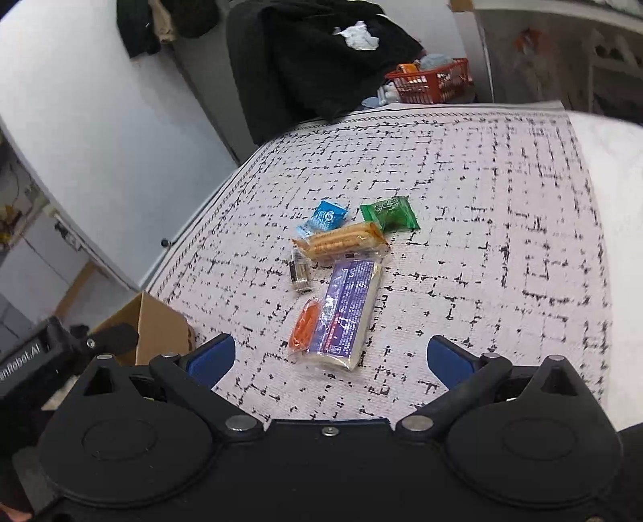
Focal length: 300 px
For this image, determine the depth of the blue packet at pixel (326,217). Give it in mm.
The depth of the blue packet at pixel (326,217) is 365 mm.
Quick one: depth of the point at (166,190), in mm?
Relative to the camera, the point at (166,190) sits at a depth of 1288 mm.
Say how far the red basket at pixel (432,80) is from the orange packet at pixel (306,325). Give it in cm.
The direct distance between the red basket at pixel (432,80) and the orange packet at pixel (306,325) works out to 50.7 cm.
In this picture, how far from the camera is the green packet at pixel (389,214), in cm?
The estimated depth of the green packet at pixel (389,214) from the camera is 31.5 cm.
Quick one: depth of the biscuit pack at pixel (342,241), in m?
The z-distance from the camera to the biscuit pack at pixel (342,241) is 0.299 m.
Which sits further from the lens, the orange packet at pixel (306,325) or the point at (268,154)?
Looking at the point at (268,154) and the orange packet at pixel (306,325), the one further back is the point at (268,154).
